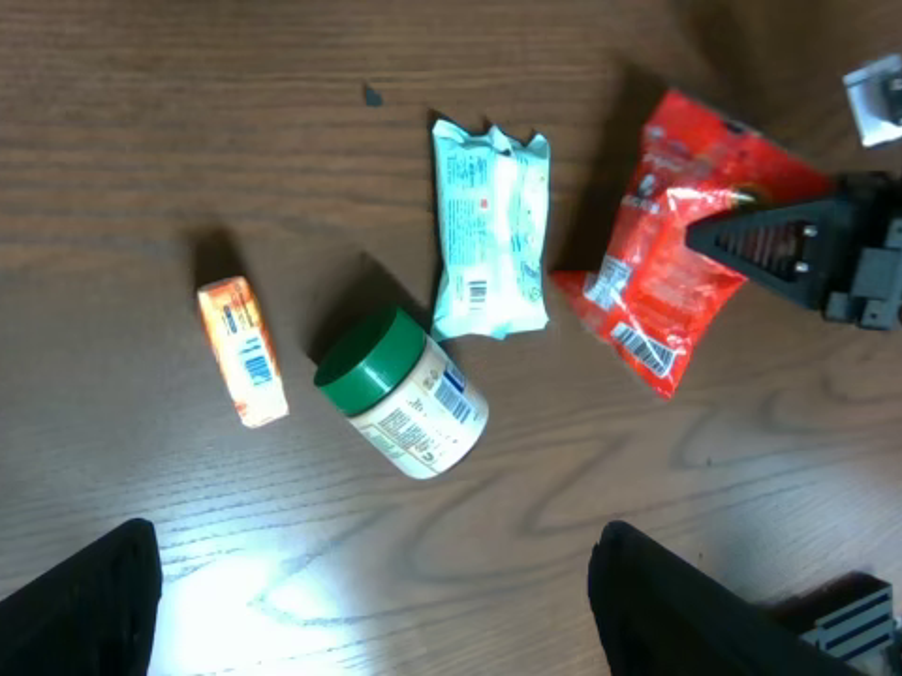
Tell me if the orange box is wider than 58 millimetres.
No
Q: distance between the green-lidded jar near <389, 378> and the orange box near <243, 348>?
They're about 76 millimetres apart.
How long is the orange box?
About 75 millimetres, I think.
